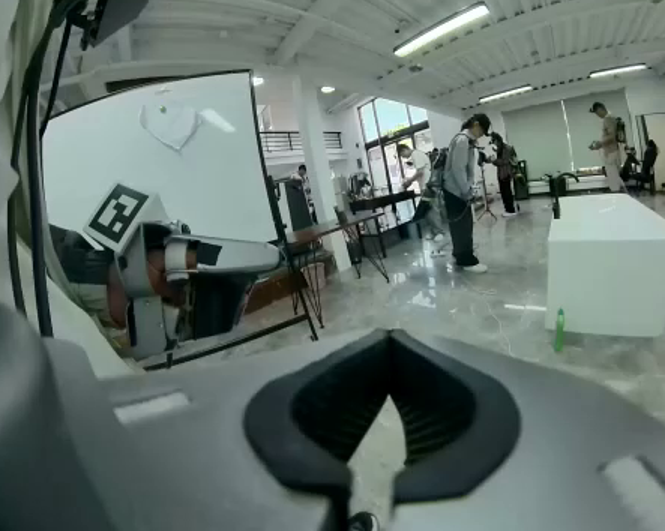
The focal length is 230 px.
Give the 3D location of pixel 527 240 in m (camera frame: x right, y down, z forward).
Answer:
(2.404, -0.214, 2.157)

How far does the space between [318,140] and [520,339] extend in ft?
10.112

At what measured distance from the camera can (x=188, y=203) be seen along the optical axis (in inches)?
37.08

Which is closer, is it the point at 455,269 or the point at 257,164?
the point at 257,164

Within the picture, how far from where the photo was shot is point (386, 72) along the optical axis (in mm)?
2912

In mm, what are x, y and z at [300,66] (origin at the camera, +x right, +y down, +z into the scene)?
(-596, -2672, 2457)

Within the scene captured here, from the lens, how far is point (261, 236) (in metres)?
1.121

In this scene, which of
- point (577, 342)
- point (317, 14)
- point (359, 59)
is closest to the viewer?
point (577, 342)

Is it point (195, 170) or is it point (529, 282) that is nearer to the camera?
point (195, 170)

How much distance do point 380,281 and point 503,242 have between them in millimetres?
1713

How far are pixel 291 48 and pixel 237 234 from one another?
2.469m

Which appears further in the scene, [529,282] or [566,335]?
[529,282]

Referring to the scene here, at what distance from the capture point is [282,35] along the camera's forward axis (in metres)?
1.899

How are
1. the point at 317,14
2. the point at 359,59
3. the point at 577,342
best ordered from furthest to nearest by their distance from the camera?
the point at 359,59 > the point at 317,14 > the point at 577,342

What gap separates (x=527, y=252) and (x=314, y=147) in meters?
2.945

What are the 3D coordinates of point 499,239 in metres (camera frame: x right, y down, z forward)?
(2.243, -0.284, 2.535)

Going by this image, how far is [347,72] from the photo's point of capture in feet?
9.264

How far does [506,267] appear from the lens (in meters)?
1.780

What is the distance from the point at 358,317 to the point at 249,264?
173.5cm

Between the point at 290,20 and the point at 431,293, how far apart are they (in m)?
3.227

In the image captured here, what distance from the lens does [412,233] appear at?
3.818 metres

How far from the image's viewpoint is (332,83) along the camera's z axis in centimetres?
276.1

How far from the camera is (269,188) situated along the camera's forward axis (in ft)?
3.584
